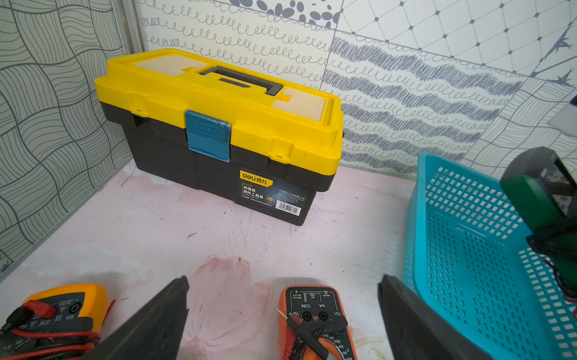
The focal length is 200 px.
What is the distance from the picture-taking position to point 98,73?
0.362 meters

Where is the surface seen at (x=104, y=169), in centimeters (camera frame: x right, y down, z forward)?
(-36.6, -1.0, 41.2)

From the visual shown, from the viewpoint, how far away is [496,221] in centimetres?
40.0

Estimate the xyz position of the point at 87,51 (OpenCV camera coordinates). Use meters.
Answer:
(-0.329, -0.193, 0.336)

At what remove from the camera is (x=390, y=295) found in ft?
0.293

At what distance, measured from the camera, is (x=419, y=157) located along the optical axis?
41.2 cm

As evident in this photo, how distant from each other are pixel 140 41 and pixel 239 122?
0.339 metres

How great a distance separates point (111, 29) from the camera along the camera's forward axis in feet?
1.231

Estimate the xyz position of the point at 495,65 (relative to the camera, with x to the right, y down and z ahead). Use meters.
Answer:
(0.429, -0.208, 0.410)

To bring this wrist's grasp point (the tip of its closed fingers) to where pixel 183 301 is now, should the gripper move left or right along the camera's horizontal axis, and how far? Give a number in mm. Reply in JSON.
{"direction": "left", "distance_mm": 45}

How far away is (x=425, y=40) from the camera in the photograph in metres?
0.393

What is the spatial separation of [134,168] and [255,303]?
32.8 cm

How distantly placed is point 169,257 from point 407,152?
0.572 m

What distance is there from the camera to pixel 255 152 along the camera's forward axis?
27.1cm

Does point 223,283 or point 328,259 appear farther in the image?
point 328,259

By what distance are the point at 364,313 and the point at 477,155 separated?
524mm

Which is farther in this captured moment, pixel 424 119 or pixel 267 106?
pixel 424 119

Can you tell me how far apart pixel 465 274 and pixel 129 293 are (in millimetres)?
505

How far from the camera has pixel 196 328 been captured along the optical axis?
0.752 feet

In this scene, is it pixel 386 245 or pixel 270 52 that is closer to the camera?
pixel 386 245

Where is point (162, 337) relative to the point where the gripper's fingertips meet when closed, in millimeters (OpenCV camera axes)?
(-47, 9, -17)

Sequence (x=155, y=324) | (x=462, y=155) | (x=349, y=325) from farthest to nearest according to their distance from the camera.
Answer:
(x=462, y=155) > (x=349, y=325) > (x=155, y=324)

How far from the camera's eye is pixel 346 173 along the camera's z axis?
0.507 metres

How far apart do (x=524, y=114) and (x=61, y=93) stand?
90.3 cm

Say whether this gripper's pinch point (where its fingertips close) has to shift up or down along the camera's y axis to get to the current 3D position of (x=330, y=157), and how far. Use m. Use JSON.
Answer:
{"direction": "up", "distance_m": 0.071}

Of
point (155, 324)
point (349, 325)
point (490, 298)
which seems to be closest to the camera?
point (155, 324)

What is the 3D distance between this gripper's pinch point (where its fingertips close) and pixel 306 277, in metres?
0.220
